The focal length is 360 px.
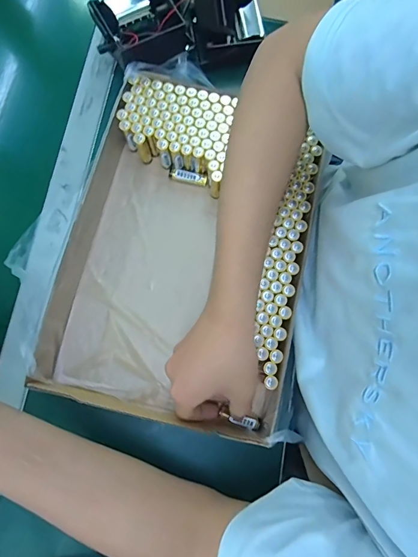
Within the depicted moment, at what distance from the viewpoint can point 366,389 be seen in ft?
0.899

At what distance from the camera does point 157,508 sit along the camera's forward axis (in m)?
0.324

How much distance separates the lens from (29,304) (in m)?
0.404

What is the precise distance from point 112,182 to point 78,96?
0.436ft

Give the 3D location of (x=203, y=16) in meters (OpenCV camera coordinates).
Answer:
(-0.007, -0.335, 0.458)

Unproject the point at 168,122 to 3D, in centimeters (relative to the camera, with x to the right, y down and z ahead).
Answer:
(-4.8, -18.5, 42.5)

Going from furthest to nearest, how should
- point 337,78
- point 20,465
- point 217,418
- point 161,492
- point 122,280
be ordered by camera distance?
point 122,280, point 217,418, point 161,492, point 20,465, point 337,78

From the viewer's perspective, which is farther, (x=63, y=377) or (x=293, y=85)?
(x=63, y=377)

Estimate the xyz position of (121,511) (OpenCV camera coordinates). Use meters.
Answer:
(-0.075, 0.200, 0.308)

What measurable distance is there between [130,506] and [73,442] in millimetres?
78

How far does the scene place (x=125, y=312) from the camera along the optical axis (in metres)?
0.424

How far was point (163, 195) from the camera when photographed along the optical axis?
17.97 inches

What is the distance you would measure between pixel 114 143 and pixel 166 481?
40.0cm

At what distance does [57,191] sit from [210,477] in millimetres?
390

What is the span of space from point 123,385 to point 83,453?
85mm

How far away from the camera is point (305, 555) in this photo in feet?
0.848

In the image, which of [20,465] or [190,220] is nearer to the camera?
[20,465]

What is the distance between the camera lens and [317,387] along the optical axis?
346 millimetres

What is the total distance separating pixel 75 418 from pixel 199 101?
0.386m

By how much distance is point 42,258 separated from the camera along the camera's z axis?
43.1 cm

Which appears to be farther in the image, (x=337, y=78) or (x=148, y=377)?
(x=148, y=377)

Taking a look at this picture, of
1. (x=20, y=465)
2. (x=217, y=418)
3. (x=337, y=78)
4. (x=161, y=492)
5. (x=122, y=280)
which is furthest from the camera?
(x=122, y=280)

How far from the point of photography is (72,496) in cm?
30.4
